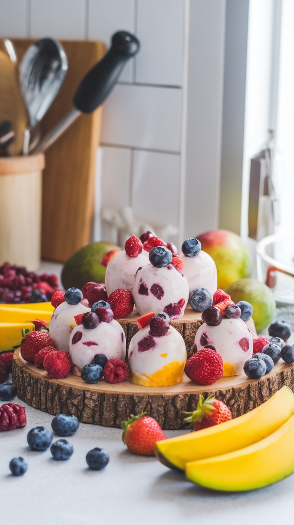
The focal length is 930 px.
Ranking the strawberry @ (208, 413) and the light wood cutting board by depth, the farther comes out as the light wood cutting board.
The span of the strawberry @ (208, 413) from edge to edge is 0.031 metres.
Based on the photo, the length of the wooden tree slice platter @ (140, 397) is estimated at 0.261 metres.
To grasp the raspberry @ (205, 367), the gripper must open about 0.033 metres.
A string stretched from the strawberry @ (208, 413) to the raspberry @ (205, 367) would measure 0.046 metres.
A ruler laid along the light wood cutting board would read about 0.343 metres.
